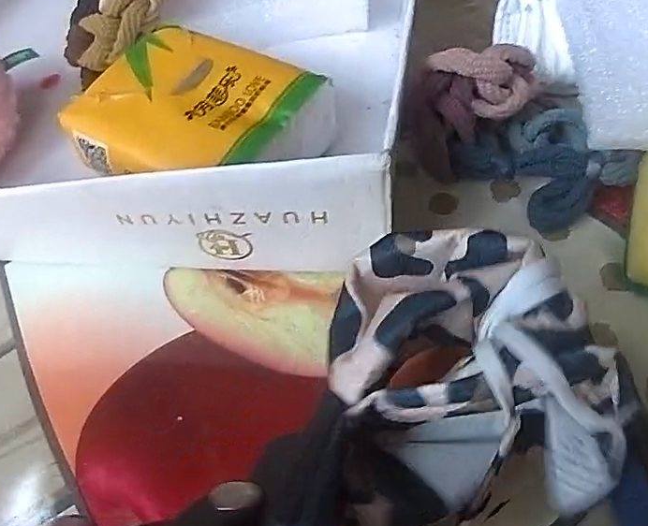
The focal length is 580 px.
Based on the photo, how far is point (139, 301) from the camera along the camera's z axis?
0.156 meters

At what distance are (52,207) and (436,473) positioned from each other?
108mm

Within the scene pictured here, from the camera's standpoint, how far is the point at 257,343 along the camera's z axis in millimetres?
145

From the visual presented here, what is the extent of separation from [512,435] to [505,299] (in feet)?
0.081

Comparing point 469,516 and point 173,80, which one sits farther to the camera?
point 173,80

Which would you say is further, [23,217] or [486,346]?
[23,217]

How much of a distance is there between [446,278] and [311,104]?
7.5cm

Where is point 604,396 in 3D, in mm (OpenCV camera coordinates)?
(46, 23, 87)

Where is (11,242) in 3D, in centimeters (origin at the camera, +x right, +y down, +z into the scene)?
(-9.5, -0.5, 15.6)

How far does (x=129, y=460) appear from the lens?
128 mm

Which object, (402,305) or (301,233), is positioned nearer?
(402,305)

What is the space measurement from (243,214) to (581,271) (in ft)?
0.296

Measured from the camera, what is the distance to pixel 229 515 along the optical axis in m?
0.080

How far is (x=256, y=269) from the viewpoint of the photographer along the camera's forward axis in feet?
0.513

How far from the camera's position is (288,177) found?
12.2cm

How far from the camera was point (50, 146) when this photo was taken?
199mm

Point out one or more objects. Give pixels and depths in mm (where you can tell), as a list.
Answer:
- braided knot [125, 11]: 186 mm
- yellow tissue pack [199, 105]: 158 mm
- leopard-print cloth [466, 353]
- white box [260, 226]: 139 mm

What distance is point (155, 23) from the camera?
0.195 m
